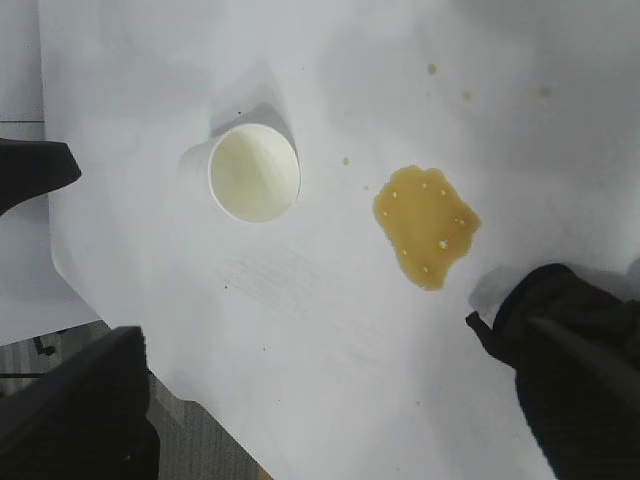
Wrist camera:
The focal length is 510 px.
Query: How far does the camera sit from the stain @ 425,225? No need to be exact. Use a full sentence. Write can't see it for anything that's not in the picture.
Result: The scene depth at the stain @ 425,225 is 30 cm.
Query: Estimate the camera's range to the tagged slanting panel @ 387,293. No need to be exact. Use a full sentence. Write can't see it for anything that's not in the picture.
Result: can't see it
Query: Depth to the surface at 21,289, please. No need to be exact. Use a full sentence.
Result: The surface at 21,289 lies at roughly 84 cm from the camera.
